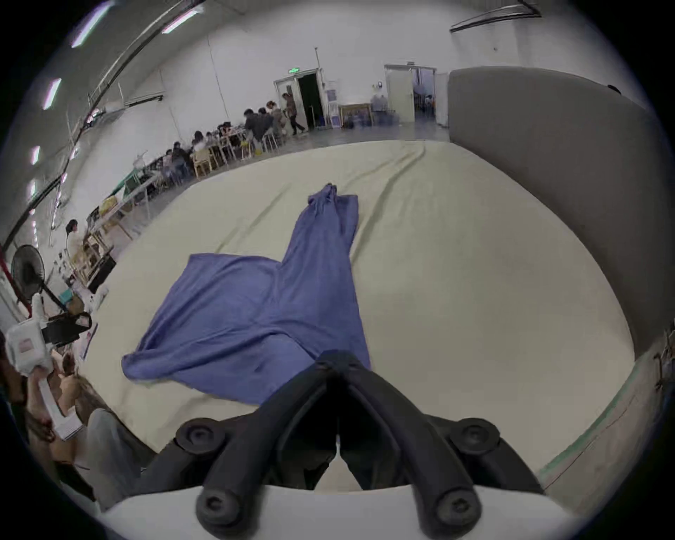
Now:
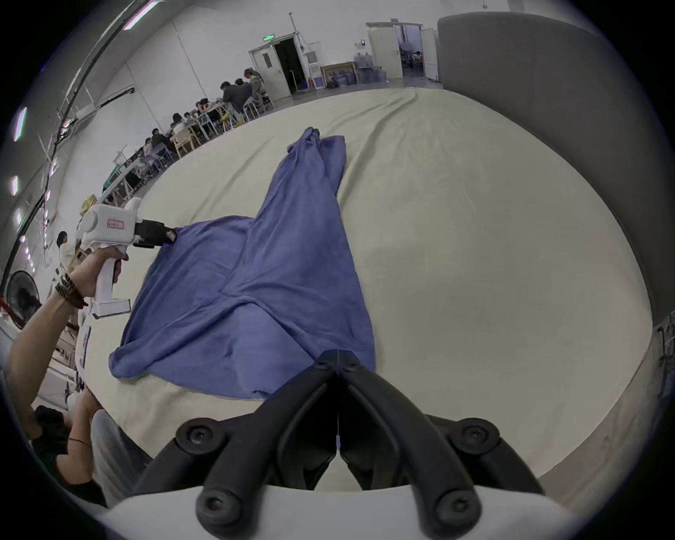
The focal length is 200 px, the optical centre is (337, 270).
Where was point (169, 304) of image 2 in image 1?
[196, 323]
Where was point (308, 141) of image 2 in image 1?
[327, 198]
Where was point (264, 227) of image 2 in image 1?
[290, 272]
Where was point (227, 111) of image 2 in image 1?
[247, 138]
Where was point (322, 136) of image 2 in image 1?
[339, 193]
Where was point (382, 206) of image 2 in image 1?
[384, 265]
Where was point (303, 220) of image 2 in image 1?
[322, 272]
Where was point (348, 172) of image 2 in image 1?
[360, 232]
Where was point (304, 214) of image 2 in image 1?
[323, 267]
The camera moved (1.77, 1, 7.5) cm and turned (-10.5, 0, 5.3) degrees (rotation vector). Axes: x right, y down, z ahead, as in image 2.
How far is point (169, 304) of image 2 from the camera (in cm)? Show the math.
Match in image 1: (196, 323)
Lens distortion: too large to triangulate
Depth ≈ 24.9 cm
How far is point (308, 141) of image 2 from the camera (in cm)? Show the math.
Match in image 1: (327, 198)
Lens distortion: too large to triangulate
Depth ≈ 39.3 cm
